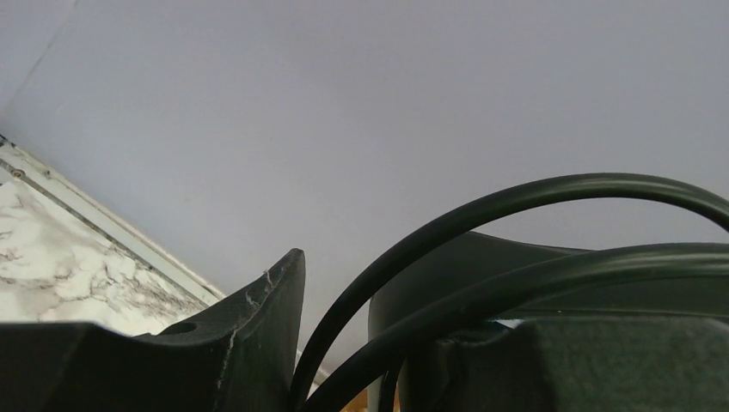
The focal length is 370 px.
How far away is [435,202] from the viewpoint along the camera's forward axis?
17.16 inches

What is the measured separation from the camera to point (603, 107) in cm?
34.2

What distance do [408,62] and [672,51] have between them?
22.0 centimetres

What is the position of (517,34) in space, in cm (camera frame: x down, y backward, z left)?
(-15.0, -31.6, -12.8)

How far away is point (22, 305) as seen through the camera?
43.1 centimetres

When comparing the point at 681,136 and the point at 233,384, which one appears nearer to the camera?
the point at 233,384

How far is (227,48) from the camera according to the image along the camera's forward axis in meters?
0.35

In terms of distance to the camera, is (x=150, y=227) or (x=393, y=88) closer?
(x=393, y=88)

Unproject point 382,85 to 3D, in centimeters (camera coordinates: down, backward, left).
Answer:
(-12.1, -36.0, -1.4)

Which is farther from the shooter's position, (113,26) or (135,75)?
(135,75)

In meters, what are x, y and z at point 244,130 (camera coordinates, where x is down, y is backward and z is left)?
(-0.089, -0.411, 0.137)

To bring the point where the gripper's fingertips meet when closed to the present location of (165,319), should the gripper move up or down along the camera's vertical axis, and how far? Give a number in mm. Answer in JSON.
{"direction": "down", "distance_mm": 147}

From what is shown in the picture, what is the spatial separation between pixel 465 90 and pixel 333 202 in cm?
20.4

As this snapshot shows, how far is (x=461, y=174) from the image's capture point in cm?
40.8

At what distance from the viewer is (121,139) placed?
0.45 metres

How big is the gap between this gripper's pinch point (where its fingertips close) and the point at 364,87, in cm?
25.6

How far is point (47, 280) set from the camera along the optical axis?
18.04 inches

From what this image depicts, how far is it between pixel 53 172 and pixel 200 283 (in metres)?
0.26

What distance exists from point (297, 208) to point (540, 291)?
42.7 centimetres

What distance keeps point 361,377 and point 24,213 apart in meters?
0.58

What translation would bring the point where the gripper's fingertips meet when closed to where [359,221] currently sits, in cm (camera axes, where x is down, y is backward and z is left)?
(-0.4, -32.6, 0.3)

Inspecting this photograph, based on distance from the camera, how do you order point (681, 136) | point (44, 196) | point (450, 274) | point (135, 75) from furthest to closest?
point (44, 196) → point (135, 75) → point (681, 136) → point (450, 274)

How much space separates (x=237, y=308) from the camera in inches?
3.41

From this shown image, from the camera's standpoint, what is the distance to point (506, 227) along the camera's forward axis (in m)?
0.41

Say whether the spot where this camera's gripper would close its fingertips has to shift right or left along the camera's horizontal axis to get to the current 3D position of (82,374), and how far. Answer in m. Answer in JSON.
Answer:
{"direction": "left", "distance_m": 0.019}

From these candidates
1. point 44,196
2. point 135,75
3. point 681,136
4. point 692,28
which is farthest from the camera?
point 44,196

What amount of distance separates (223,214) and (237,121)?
6.17 inches
